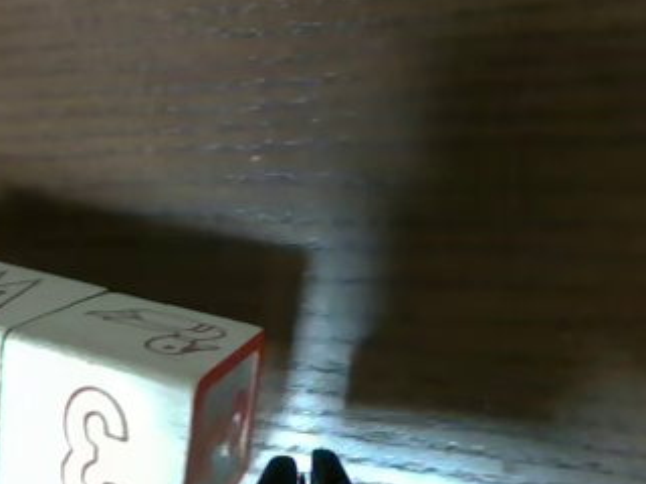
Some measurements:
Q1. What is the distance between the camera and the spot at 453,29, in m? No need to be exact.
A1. About 0.10 meters

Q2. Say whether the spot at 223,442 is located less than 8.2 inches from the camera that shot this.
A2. Yep

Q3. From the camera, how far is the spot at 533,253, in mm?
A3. About 100 millimeters

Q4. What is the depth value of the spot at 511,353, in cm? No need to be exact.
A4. About 10 centimeters

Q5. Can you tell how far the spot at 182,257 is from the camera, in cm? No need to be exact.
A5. About 11 centimeters

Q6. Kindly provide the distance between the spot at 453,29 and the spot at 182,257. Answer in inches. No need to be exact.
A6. About 2 inches

